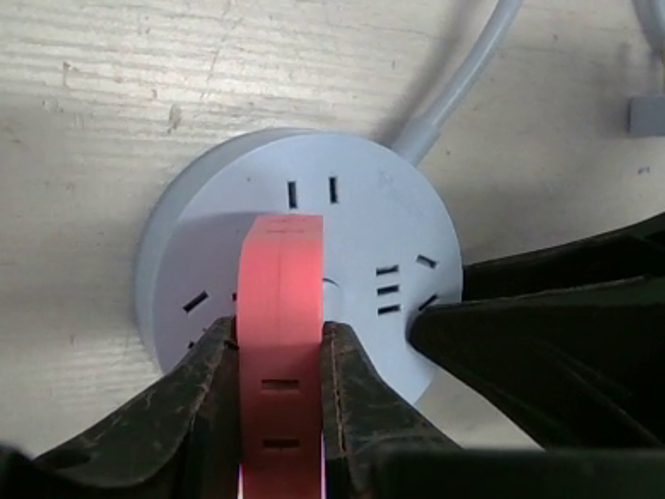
Q: need distance the spot at pixel (269,450) to the spot at pixel (378,250)
(a) 58 mm (b) 100 mm (c) 295 mm (d) 172 mm
A: b
Q: Which sits further from the lens, the spot at pixel (553,154) or the spot at pixel (378,250)?
(a) the spot at pixel (378,250) (b) the spot at pixel (553,154)
A: b
Q: What's the extra depth of the spot at pixel (501,352) beyond the spot at pixel (245,267)?
(a) 124 mm (b) 41 mm (c) 72 mm (d) 216 mm
A: c
Q: Say the depth of the spot at pixel (402,328).
(a) 308 mm (b) 213 mm
A: b
Q: Check whether the distance from the camera to the spot at pixel (609,445) is below 400 mm.
(a) Yes (b) No
A: a
Q: At what distance from the camera does the spot at pixel (269,450) appear?
(a) 204 mm (b) 114 mm
A: b
Q: How far would I have to move to get from the spot at pixel (609,445) to the spot at pixel (553,154) in a straight line?
(a) 227 mm (b) 442 mm (c) 117 mm
A: c
